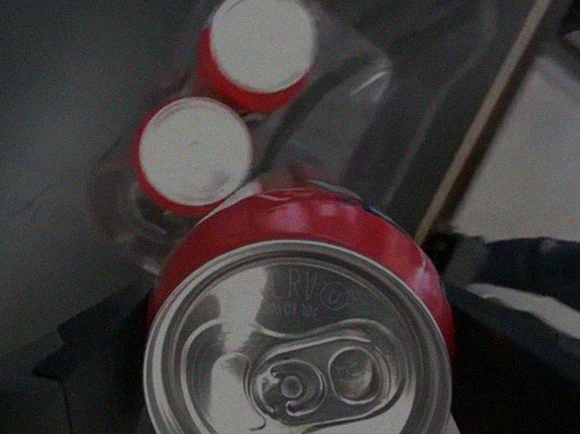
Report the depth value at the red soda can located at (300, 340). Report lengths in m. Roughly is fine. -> 0.08 metres
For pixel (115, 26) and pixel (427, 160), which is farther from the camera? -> Pixel (427, 160)
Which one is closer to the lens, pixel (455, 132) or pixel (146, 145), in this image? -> Pixel (146, 145)
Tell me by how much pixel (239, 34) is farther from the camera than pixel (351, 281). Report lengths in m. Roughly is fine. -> 0.14 metres
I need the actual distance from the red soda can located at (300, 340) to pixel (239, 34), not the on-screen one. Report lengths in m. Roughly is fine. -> 0.18 metres
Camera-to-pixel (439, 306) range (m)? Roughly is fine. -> 0.08 metres
